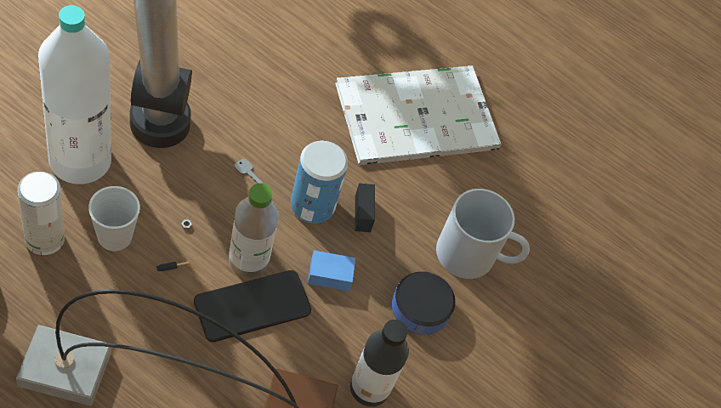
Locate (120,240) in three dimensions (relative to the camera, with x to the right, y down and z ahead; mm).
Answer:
(-324, 49, 1560)

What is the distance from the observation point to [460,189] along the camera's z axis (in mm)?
1745

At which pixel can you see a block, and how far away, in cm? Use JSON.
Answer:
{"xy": [332, 270], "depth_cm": 160.2}

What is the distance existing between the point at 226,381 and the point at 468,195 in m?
0.42

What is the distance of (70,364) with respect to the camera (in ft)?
4.78

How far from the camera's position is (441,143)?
5.803 ft

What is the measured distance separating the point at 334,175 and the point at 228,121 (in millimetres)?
248

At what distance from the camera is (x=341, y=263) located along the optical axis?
161.0cm

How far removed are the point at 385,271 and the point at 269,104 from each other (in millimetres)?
327

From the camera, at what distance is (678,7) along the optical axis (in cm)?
203.4

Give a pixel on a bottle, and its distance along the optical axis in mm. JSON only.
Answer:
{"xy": [380, 364], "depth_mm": 1428}

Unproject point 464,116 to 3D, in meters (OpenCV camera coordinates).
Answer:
(0.163, -0.136, 1.804)

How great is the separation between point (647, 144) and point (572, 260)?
0.27m

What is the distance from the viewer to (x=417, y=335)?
5.254 feet

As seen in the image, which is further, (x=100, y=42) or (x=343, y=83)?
(x=343, y=83)

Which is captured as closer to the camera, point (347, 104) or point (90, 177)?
point (90, 177)

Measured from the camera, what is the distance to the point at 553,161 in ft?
5.92

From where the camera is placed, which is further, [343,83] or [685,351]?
[343,83]

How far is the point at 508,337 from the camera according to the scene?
162.4cm
